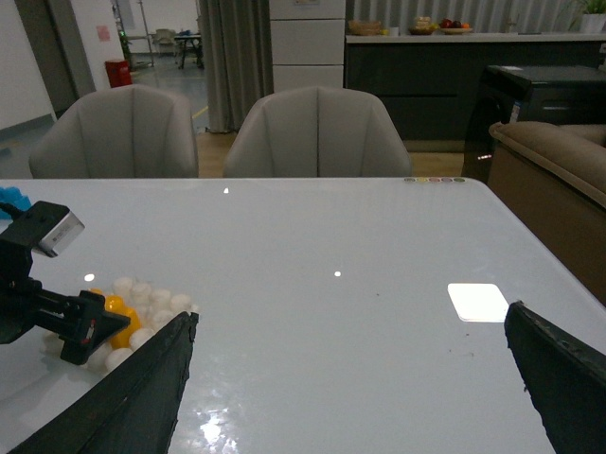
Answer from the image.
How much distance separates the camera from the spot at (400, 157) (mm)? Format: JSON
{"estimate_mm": 951}
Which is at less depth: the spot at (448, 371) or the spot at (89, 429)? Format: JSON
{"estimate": "spot at (89, 429)"}
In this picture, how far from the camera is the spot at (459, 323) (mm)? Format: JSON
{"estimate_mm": 472}
